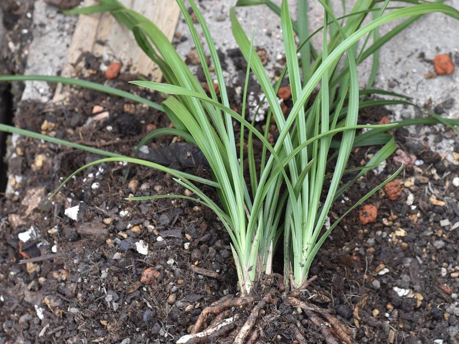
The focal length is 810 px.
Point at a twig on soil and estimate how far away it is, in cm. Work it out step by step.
Location: (41, 258)
Edges: (18, 262), (62, 254)
Span in pixels = √((62 - 18)² + (262 - 254)²) = 45 px
True span ≈ 3.6 cm
Distance = focal length × true span / span in pixels = 810 × 3.6 / 45 = 64.8 cm
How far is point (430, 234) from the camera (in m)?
0.682
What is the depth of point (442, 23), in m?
0.766
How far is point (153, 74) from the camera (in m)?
0.736
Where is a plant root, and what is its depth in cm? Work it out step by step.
Location: (220, 309)
Edges: (192, 327), (252, 296)
Span in pixels = √((252 - 192)² + (327 - 296)²) = 68 px
True span ≈ 4.9 cm
Distance = focal length × true span / span in pixels = 810 × 4.9 / 68 = 58.4 cm
